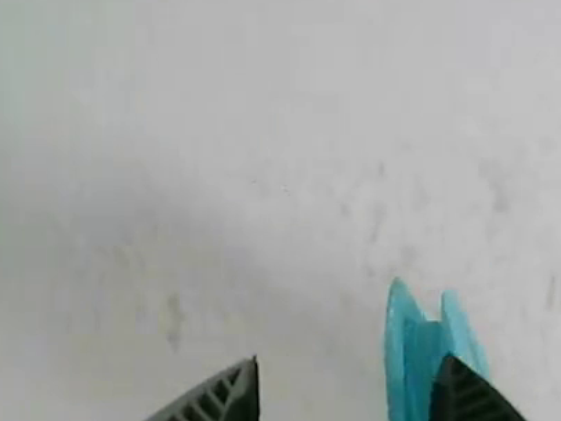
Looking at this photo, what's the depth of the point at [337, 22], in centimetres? 33 centimetres
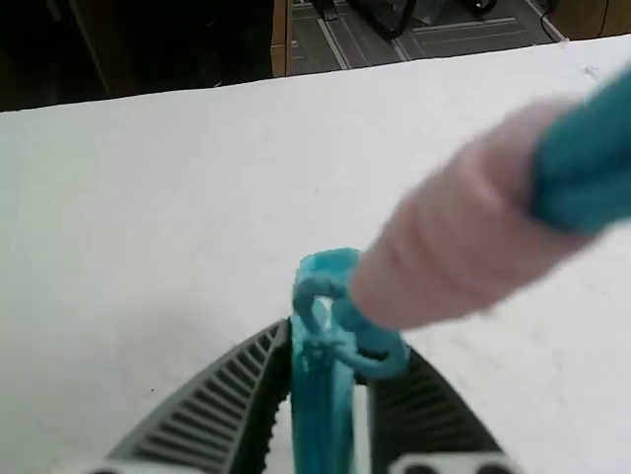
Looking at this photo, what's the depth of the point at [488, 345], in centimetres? 33 centimetres
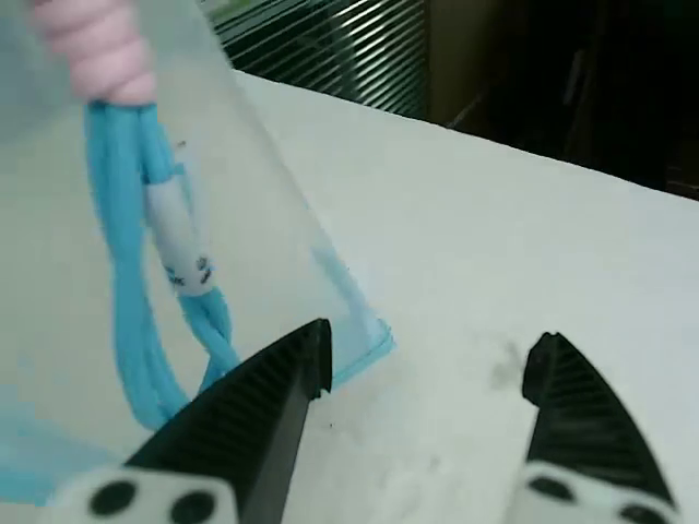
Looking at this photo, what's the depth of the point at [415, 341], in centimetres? 30 centimetres
